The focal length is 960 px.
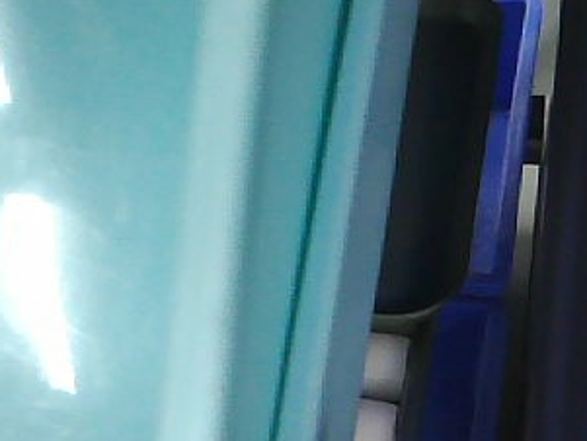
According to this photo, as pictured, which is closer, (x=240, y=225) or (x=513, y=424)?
(x=240, y=225)

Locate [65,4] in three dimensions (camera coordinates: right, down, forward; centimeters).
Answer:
(-4.2, -4.0, 18.1)

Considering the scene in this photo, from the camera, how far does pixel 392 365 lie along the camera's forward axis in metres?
0.419

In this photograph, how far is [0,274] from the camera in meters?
0.181

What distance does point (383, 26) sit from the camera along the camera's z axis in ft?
0.340

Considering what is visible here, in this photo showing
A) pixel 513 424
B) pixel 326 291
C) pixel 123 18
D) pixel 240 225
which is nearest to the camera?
pixel 240 225

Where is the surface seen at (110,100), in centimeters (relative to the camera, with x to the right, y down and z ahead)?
(-3.4, -2.2, 17.7)

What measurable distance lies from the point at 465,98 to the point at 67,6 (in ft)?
1.164

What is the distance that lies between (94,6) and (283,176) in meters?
0.106

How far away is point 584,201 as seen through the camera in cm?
41.2

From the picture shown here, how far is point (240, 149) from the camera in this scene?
0.076 m

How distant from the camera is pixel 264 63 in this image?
0.077 metres

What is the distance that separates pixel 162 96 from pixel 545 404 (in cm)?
23.5

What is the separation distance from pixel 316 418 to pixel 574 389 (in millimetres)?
289

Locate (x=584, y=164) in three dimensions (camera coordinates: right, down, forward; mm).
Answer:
(123, -23, 423)

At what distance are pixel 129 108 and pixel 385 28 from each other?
0.267 ft

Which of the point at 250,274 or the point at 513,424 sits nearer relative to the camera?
the point at 250,274

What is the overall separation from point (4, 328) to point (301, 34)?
0.389 ft

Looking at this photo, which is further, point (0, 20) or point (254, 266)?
point (0, 20)

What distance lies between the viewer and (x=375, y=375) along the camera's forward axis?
1.361 feet

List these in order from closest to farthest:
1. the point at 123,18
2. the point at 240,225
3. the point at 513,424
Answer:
1. the point at 240,225
2. the point at 123,18
3. the point at 513,424

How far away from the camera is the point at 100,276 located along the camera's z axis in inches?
6.99

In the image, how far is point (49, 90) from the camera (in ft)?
0.593
